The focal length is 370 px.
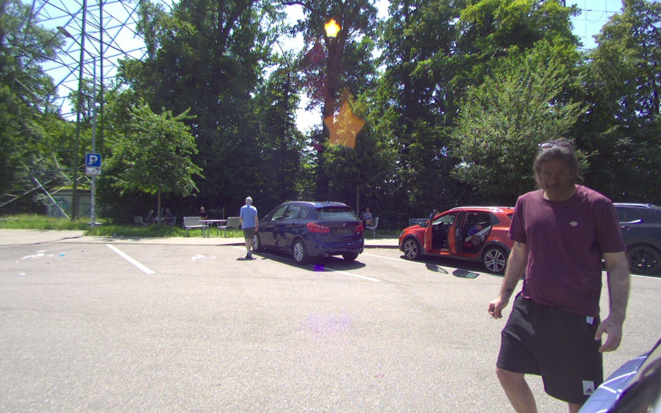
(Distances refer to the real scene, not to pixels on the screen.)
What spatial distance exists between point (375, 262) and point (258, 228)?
137 inches

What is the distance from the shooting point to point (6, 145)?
2700 cm

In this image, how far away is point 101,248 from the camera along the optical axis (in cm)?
1197

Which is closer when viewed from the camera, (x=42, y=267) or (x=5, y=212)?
(x=42, y=267)

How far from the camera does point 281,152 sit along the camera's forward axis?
94.7ft

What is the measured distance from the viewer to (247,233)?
34.2 ft

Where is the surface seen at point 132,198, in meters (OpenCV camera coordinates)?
(-16.12, -0.67, 29.32)

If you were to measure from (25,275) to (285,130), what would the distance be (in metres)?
20.3

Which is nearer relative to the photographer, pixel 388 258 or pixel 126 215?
pixel 388 258

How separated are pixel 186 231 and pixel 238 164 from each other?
342 inches

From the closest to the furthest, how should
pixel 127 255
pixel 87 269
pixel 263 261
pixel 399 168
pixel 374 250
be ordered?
pixel 87 269, pixel 263 261, pixel 127 255, pixel 374 250, pixel 399 168

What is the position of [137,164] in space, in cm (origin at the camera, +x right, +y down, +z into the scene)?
(-936, -196, 1752)

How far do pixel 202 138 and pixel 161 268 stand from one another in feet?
65.3

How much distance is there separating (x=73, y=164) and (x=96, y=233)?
20.3 meters

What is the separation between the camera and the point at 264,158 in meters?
27.9

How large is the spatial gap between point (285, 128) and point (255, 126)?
2672 millimetres

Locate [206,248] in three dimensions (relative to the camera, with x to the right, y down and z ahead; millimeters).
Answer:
(-4167, 1350, 12235)

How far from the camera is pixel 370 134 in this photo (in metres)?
18.5

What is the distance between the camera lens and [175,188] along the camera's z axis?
17.5 metres

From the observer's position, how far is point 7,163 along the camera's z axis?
26.2m

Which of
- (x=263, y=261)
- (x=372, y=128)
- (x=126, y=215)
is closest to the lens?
(x=263, y=261)

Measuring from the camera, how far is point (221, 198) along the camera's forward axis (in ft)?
90.4

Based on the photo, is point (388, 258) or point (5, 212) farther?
point (5, 212)
